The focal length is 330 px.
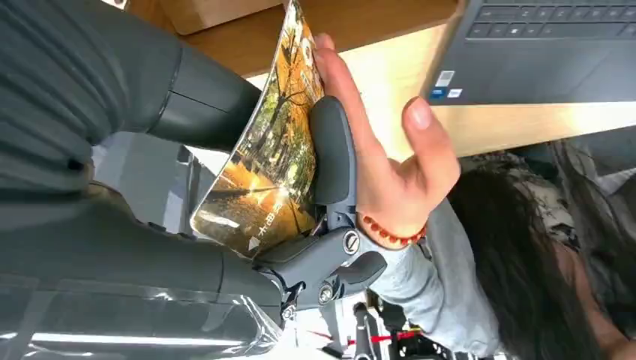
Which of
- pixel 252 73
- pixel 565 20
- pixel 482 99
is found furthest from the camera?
pixel 482 99

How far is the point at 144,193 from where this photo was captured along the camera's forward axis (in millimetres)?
1114

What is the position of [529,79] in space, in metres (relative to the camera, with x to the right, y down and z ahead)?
(0.267, -0.130, 0.408)

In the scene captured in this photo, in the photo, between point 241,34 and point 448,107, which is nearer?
point 241,34

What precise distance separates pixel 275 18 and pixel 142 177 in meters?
1.078

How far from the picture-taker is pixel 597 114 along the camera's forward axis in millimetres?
481

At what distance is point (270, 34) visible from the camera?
0.739 feet

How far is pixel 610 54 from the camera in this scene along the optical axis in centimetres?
37.8

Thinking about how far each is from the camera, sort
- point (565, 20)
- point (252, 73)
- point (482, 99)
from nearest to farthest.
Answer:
1. point (252, 73)
2. point (565, 20)
3. point (482, 99)

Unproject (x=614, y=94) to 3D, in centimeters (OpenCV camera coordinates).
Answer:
(40.5, -12.0, 44.0)

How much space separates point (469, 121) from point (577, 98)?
0.140 metres

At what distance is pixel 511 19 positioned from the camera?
0.331 m

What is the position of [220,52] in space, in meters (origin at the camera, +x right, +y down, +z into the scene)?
(-0.070, -0.093, 0.231)

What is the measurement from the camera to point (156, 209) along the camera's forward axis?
1132mm

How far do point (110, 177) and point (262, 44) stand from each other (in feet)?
3.598

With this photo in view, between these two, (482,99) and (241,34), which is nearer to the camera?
(241,34)

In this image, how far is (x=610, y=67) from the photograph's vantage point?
0.397 m

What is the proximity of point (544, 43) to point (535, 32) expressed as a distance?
0.078 ft

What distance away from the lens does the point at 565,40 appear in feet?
1.169

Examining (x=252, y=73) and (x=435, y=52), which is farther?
(x=435, y=52)

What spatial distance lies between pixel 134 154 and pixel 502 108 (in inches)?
44.59

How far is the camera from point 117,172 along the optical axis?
1.086 m

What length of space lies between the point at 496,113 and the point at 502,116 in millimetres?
17
